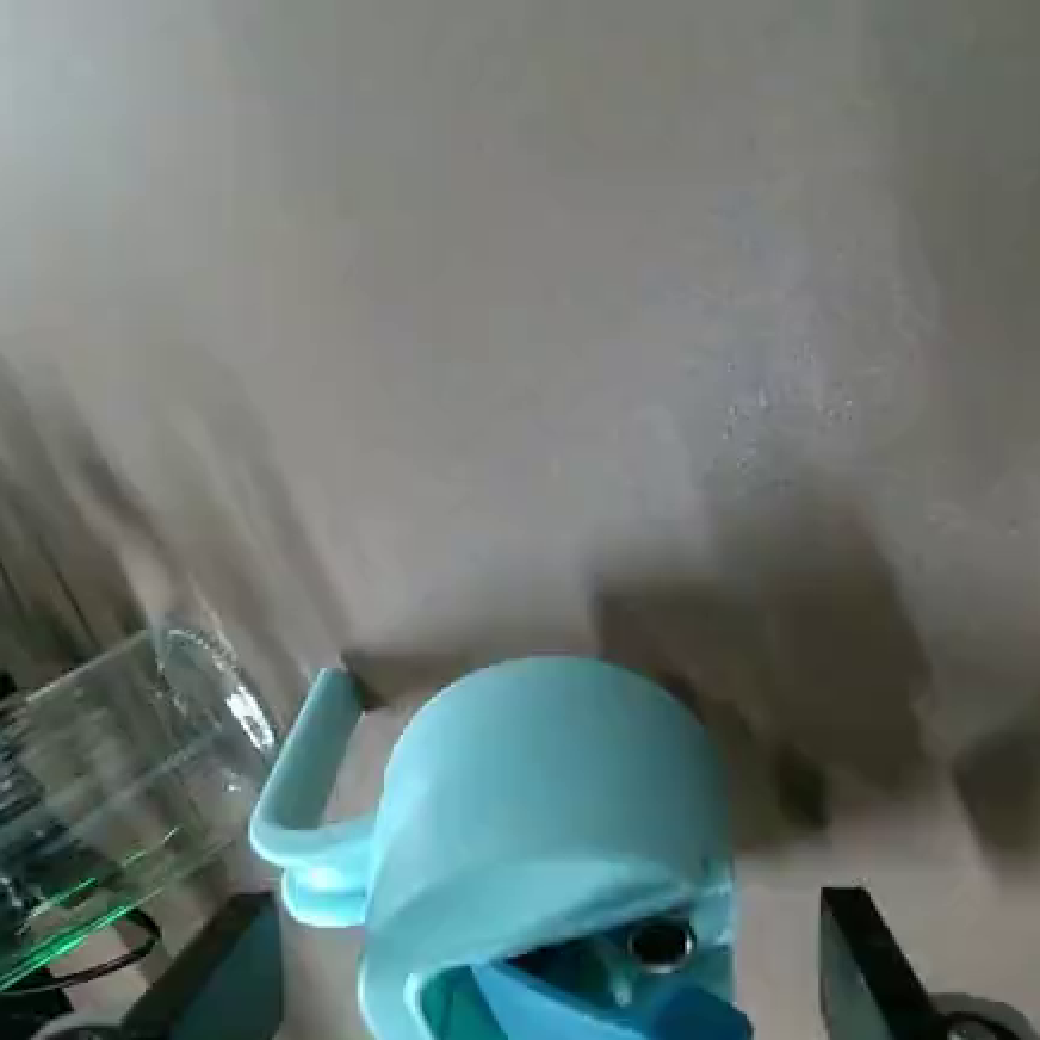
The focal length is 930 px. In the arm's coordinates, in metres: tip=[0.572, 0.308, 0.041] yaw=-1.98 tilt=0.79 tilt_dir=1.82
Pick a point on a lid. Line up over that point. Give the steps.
Lid: at (547, 895)
Where the gripper would land: (556, 900)
Error right in the picture: about 0.011 m
Error up in the picture: about 0.022 m
Picture right, in the arm's axes = (cos(yaw), sin(yaw)) = (cos(-1.98), sin(-1.98)) = (-0.398, -0.917)
Picture up, in the arm's axes = (-sin(yaw), cos(yaw)) = (0.917, -0.398)
Move = error right * picture right + error up * picture up = 0.011 * (-0.398, -0.917) + 0.022 * (0.917, -0.398) = (0.016, -0.019) m
New position = tip + move = (0.572, 0.308) + (0.016, -0.019) = (0.588, 0.289) m
Distance to move = sqrt(0.016^2 + (-0.019)^2) = 0.025 m
Already lined up (within 0.02 m)? 0.025 >= 0.02, so no
